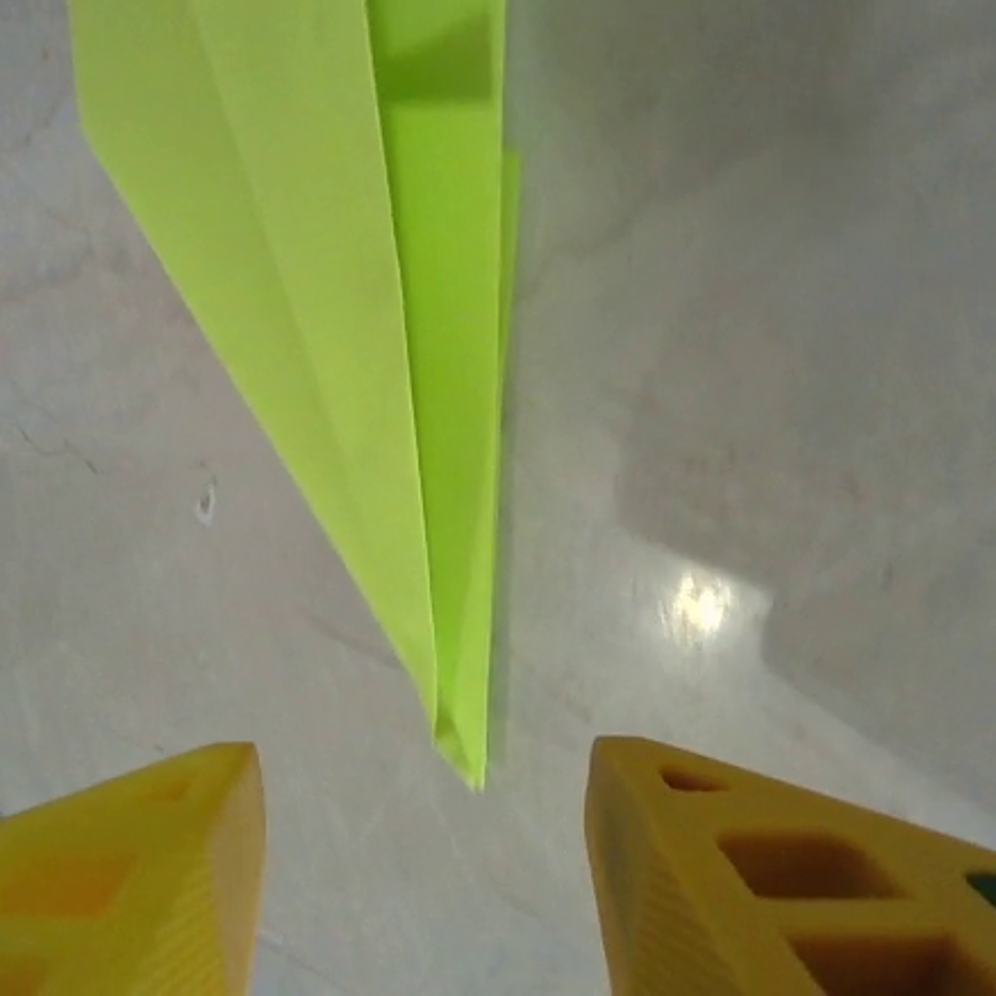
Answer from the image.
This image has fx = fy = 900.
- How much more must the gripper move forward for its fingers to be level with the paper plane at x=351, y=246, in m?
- around 0.056 m
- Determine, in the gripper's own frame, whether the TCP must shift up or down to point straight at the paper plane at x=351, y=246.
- up
